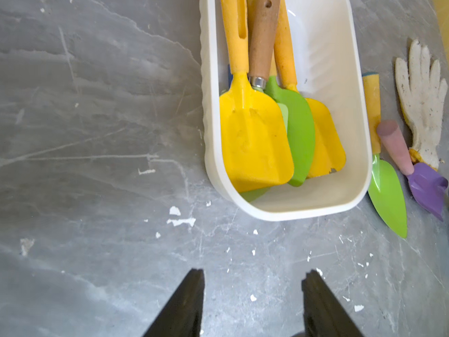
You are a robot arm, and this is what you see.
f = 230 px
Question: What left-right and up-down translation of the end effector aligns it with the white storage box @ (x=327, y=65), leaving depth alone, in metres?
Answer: right: 0.09 / up: 0.05

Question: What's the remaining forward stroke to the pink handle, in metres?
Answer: 0.20

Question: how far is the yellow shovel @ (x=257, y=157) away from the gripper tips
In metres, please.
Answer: 0.12

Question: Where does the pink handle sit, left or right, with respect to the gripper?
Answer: right

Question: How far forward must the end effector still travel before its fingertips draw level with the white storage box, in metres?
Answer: 0.22

